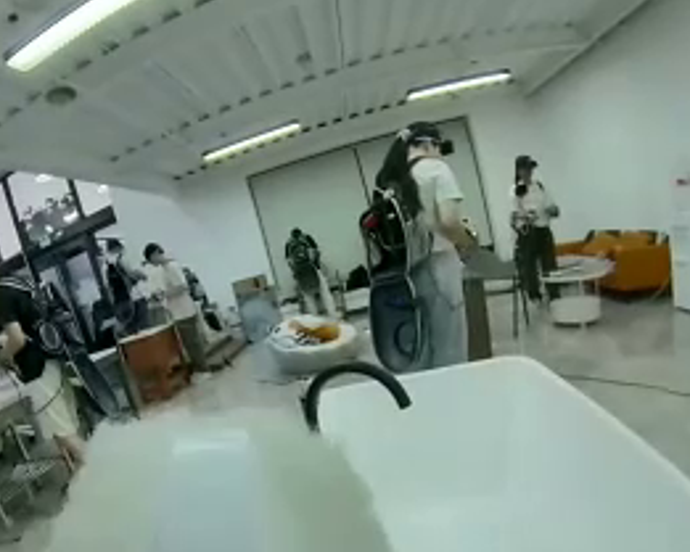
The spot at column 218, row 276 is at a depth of 579 centimetres.
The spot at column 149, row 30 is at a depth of 250 centimetres.
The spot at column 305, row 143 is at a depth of 562 centimetres.
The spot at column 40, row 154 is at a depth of 309 centimetres.
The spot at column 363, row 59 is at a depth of 419 centimetres.
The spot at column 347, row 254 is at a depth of 576 centimetres.
